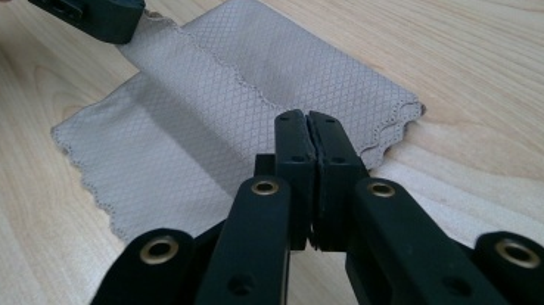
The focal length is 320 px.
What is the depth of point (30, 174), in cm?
15.1
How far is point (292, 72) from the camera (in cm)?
15.3
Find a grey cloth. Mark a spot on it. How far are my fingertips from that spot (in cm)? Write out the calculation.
Where the fingertips would meet: pixel (303, 146), depth ≈ 11.2 cm
Grey cloth: pixel (162, 145), depth ≈ 15.3 cm
Ahead = object depth − fingertip depth = 15.3 − 11.2 = 4.1 cm
Right of the fingertips ≈ -6.4 cm
Down from the fingertips ≈ 0.2 cm
Distance = √(ahead² + right² + down²) = √(4.1² + (-6.4)² + 0.2²) = 7.6 cm
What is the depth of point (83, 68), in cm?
18.8
